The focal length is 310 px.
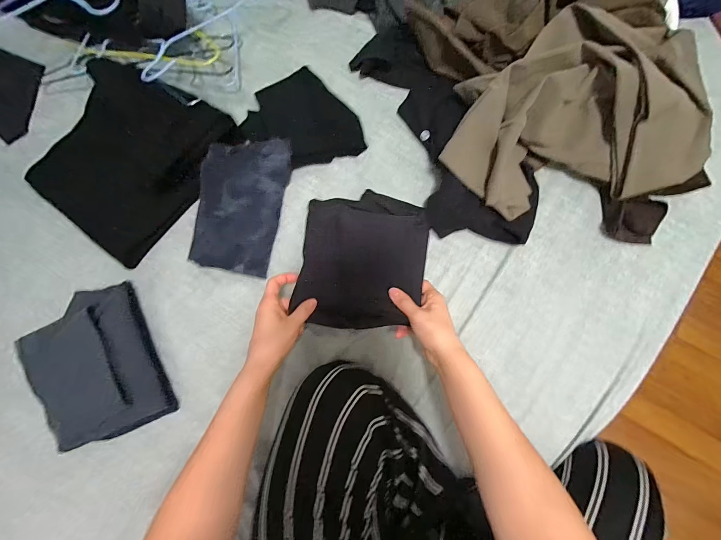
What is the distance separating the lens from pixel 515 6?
17.36 inches

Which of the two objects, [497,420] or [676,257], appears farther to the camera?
[676,257]

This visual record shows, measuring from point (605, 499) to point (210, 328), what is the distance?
598mm

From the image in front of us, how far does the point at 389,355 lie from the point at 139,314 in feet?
1.349

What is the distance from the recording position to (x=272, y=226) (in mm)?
519

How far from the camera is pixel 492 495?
319mm

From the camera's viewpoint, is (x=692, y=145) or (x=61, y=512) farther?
(x=61, y=512)

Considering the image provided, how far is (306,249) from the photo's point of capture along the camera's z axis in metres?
0.494

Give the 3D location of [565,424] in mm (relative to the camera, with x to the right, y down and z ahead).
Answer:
(297, 224, 454)

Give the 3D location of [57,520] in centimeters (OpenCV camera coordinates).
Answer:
(-47.3, 39.2, 49.0)

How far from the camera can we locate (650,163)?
1.402 ft

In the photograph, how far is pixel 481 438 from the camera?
340mm

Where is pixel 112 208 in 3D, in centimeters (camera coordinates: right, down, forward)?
(-42.2, -10.4, 53.3)

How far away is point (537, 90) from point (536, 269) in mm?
252

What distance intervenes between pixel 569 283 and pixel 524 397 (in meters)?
0.188

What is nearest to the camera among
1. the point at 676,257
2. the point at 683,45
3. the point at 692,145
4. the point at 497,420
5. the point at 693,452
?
the point at 497,420

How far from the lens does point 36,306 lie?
53.8 centimetres

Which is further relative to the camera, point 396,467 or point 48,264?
point 48,264

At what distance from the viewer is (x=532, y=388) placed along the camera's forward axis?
469 mm

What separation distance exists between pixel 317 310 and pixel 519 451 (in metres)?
0.288

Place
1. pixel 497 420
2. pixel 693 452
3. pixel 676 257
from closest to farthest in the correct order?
pixel 497 420, pixel 676 257, pixel 693 452

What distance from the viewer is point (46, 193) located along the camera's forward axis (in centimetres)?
55.1

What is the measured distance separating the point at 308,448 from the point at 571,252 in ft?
1.566
